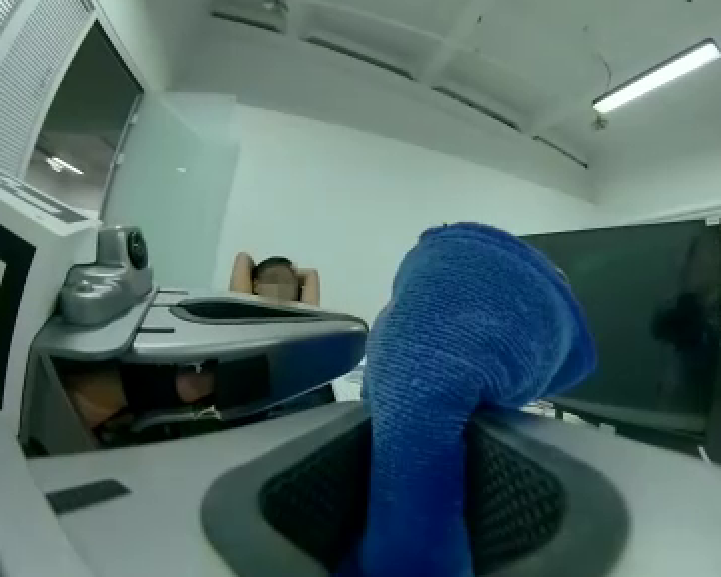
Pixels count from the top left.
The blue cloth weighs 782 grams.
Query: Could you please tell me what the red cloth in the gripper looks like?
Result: The cloth in the gripper is actually blue, with a ribbed, fuzzy texture.
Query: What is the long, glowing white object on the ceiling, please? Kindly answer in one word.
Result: Light
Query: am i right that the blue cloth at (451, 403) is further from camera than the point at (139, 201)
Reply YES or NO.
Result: NO
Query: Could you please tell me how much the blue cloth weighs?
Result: The blue cloth weighs 782 grams.
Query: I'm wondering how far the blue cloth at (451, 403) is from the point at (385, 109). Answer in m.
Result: 3.07
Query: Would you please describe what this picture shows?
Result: A blue cloth is held up between dark gripper pads in a white-walled room, with grey robotic equipment, a person with raised arms and a large dark screen behind it.
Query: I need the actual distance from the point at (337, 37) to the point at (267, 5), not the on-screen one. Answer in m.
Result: 1.26
